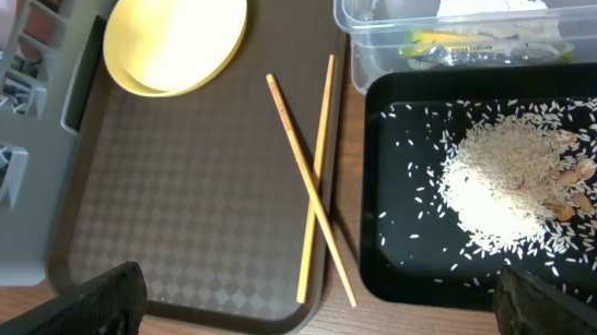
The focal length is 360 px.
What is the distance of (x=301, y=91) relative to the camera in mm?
361

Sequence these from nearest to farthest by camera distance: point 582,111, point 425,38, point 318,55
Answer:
point 425,38 → point 582,111 → point 318,55

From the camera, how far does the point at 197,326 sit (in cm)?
32.7

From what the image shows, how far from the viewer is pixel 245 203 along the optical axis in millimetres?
349

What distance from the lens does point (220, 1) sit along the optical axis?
416mm

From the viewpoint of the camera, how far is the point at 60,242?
393mm

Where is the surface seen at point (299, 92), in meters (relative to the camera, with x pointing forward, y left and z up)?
(0.362, -0.001, 0.077)

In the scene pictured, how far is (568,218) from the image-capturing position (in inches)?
10.50

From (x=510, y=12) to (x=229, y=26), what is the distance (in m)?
0.285

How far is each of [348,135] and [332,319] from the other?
165 mm

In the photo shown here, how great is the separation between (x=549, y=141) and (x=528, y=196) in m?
0.051

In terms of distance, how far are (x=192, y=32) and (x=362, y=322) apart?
36.1 cm

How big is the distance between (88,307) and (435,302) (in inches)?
10.15

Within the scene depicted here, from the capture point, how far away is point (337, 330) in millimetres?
298

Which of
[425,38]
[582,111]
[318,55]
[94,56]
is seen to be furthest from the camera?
[94,56]

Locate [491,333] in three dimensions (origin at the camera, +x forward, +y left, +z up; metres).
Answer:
(0.265, -0.149, -0.128)

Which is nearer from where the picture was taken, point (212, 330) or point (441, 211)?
point (441, 211)

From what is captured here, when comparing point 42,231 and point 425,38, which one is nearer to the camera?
point 425,38

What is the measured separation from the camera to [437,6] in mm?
343

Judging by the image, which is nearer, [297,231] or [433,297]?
[433,297]

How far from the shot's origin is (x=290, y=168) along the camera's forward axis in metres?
0.344

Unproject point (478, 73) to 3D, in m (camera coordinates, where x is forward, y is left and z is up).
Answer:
(0.288, -0.150, 0.078)

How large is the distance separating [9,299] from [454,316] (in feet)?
1.517
